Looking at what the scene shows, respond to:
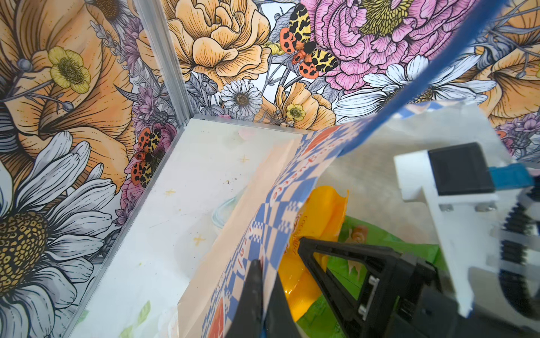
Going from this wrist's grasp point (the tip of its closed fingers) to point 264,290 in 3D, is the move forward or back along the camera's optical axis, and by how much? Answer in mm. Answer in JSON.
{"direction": "back", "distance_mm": 21}

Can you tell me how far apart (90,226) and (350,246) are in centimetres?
46.3

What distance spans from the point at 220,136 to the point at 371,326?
51.6 cm

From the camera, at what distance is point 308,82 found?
1.654 feet

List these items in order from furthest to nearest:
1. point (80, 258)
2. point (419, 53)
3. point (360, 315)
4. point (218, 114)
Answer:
point (218, 114)
point (419, 53)
point (80, 258)
point (360, 315)

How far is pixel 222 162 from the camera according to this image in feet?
1.687

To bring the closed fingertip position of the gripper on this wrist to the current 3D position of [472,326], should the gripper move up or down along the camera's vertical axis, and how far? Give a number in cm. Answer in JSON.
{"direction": "down", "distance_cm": 2.7}

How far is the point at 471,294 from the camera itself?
0.323ft

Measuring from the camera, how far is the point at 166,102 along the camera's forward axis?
0.554 meters

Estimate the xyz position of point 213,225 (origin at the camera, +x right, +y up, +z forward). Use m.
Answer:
(-0.110, -0.129, 0.415)

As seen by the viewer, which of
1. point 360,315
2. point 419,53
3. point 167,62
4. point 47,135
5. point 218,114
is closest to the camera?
point 360,315

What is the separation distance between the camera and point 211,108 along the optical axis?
629mm

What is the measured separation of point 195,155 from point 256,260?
475 millimetres

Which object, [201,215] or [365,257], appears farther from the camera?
[201,215]

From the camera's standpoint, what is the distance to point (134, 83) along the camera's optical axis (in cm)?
42.7

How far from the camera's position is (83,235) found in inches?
14.00

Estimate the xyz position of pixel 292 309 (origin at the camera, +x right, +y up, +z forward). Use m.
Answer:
(0.026, -0.124, 0.172)

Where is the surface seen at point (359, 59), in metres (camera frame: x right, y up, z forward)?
(0.224, 0.225, 0.443)

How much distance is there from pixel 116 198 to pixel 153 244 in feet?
0.433

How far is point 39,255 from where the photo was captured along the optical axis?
0.953ft

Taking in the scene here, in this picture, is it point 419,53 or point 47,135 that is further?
point 419,53

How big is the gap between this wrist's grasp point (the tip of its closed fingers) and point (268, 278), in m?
0.017

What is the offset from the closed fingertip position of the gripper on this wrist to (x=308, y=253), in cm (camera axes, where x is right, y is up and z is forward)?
(4.3, -2.8, 8.3)

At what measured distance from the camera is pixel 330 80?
48.9 centimetres

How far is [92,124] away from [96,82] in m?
0.071

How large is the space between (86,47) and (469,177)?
494mm
